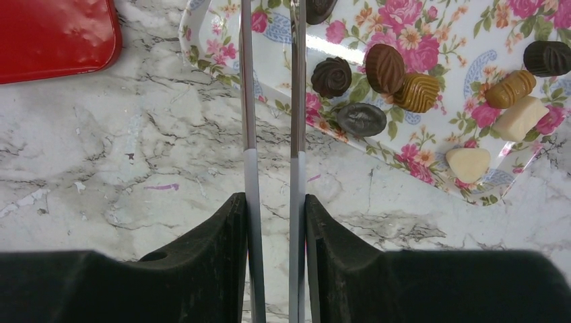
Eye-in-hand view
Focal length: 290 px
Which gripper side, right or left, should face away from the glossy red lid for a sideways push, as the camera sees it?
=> right
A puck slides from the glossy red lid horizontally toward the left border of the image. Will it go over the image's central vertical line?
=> no
